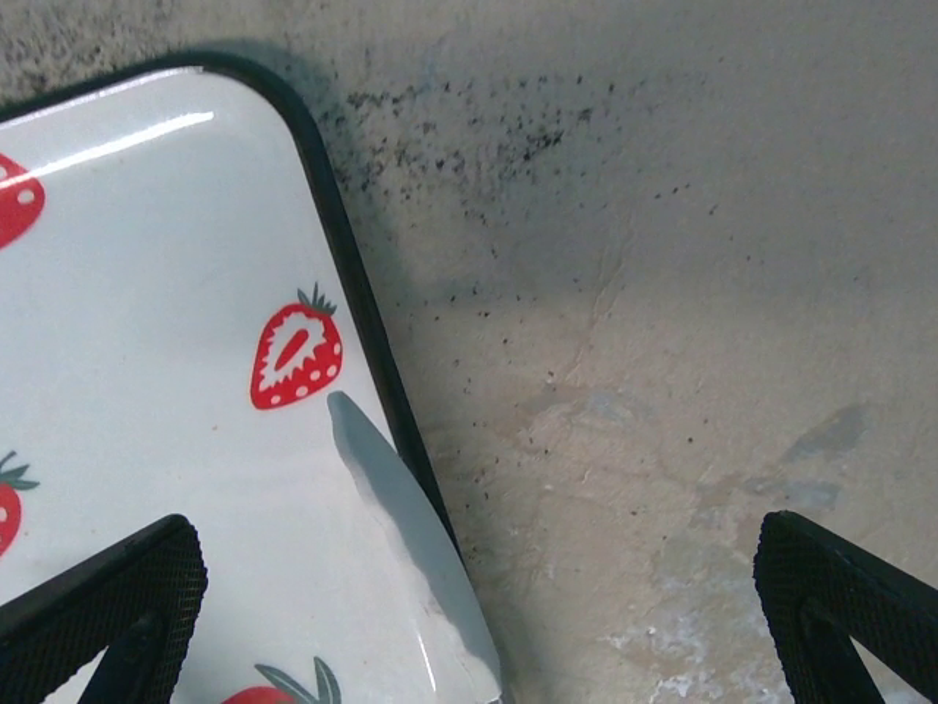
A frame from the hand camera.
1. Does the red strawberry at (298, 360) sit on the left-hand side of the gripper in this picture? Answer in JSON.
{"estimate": true}
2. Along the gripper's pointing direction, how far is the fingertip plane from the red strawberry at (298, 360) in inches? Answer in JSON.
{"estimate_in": 3.9}
